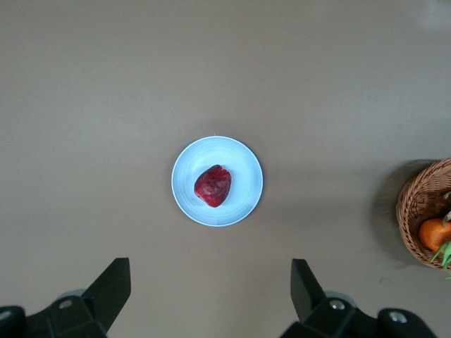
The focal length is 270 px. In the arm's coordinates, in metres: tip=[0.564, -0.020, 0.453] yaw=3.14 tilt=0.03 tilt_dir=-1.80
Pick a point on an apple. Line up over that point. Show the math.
Apple: at (213, 185)
Spot straight below the gripper: (221, 192)
Gap right in the picture ≈ -0.015 m
Gap up in the picture ≈ 0.015 m
Picture right, in the arm's axes = (cos(yaw), sin(yaw)) = (cos(3.14), sin(3.14)) = (-1.000, 0.002)
Picture up, in the arm's axes = (-sin(yaw), cos(yaw)) = (-0.002, -1.000)
Move = gap right × picture right + gap up × picture up = -0.015 × (-1.000, 0.002) + 0.015 × (-0.002, -1.000) = (0.015, -0.015) m
New position = tip + move = (0.564, -0.020) + (0.015, -0.015) = (0.579, -0.035) m
Length of the move = √(0.015² + (-0.015)²) = 0.021 m
Already lined up (within 0.02 m)? 0.021 ≥ 0.02, so no
